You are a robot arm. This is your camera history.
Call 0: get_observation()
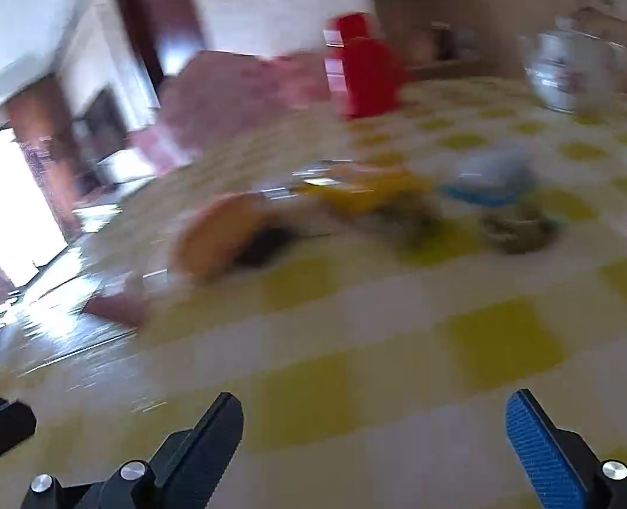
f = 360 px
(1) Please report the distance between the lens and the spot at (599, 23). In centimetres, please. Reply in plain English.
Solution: The spot at (599, 23) sits about 77.7 cm away.
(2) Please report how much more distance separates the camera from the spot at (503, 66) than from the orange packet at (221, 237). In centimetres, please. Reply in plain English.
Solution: Roughly 86.3 cm farther from the camera.
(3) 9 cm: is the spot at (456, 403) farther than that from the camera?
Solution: Yes
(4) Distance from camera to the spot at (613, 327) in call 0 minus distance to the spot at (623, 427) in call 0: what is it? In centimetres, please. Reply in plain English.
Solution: Something like 4.4 cm.
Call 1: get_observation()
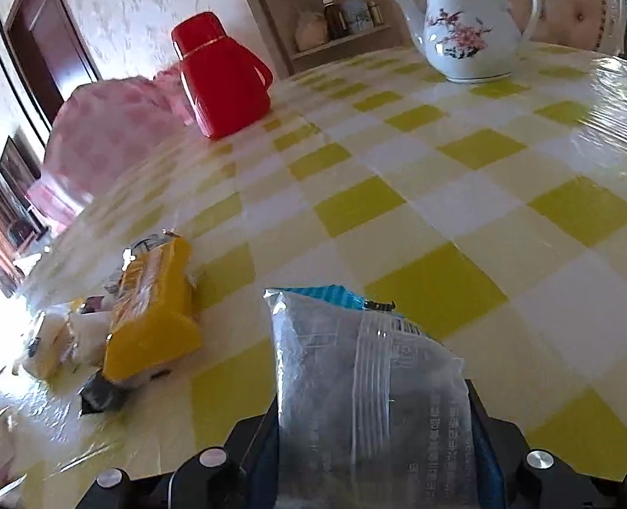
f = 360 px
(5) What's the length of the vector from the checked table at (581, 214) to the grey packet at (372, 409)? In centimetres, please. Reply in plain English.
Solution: Close to 17.3 cm.
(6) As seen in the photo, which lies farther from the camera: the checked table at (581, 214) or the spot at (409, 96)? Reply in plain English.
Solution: I'd go with the spot at (409, 96).
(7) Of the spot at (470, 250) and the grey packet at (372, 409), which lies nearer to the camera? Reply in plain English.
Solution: The grey packet at (372, 409), by the look of it.
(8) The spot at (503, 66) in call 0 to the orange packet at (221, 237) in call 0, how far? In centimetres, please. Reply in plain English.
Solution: It comes to 141.3 cm.
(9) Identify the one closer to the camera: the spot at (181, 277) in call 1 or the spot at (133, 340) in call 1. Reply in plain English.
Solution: The spot at (133, 340) in call 1 is nearer the lens.
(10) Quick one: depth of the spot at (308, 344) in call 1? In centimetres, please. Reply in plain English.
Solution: Somewhere near 9.8 cm.
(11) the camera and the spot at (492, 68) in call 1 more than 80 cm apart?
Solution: No
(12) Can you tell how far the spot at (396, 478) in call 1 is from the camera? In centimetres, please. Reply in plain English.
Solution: Depth: 7.5 cm.
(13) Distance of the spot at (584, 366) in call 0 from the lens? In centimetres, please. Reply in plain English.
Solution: Estimated at 13.6 cm.
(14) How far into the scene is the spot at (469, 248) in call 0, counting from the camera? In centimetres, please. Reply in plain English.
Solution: Looks like 24.7 cm.
